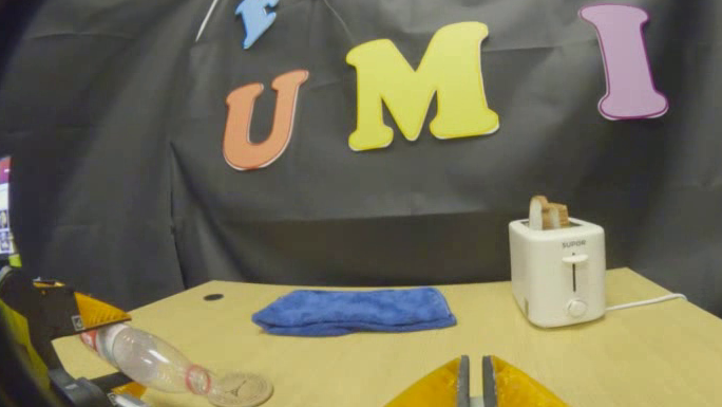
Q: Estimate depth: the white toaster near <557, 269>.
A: Close to 39.0 centimetres.
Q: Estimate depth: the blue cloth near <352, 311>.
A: Close to 57.6 centimetres.
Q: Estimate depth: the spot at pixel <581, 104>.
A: Close to 53.1 centimetres.
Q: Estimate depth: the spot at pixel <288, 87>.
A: Close to 93.9 centimetres.
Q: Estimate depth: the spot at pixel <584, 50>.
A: Close to 51.5 centimetres.
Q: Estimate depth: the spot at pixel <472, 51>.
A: Close to 67.1 centimetres.
